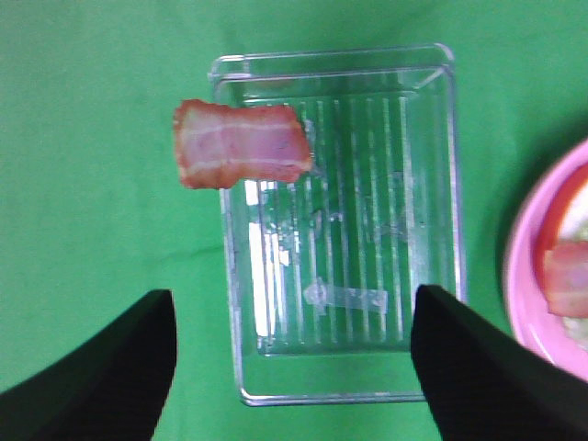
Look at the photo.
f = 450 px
1. quick q: the spot at pixel (504, 398) under 15 cm from the cam?
Yes
2. Estimate the distance between the camera and the spot at pixel (100, 79). In cm, please.
I'd estimate 29.8 cm.
3. How far away from the viewer does the spot at pixel (349, 187) sit (cm)?
30.1 cm, roughly.
4. Estimate the distance between the camera and the spot at pixel (242, 267). In cm, please.
Roughly 30.7 cm from the viewpoint.
5. In this picture, how far from the camera is the spot at pixel (332, 285) (cm)?
Somewhere near 30.5 cm.
6. How far into the scene is the spot at pixel (285, 306), counting from the camera (cm)?
Its depth is about 30.6 cm.
7. Give me the depth of the spot at pixel (574, 344). In cm, please.
Depth: 30.1 cm.
